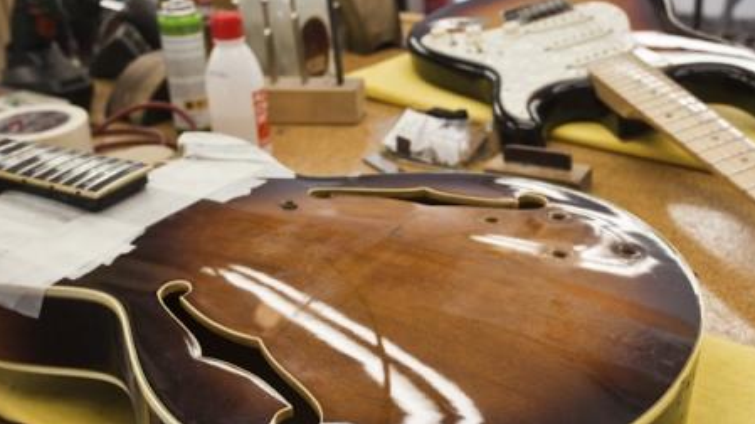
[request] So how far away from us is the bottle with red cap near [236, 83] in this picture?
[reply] ~152.0 cm
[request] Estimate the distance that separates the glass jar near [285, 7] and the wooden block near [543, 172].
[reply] ~48.0 cm
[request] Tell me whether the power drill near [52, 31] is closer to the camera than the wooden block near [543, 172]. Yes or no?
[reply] no
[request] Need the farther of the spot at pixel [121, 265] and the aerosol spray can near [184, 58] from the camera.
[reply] the aerosol spray can near [184, 58]
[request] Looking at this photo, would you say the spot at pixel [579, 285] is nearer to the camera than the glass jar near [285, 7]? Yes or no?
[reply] yes
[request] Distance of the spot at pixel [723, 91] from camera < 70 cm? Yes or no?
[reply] no
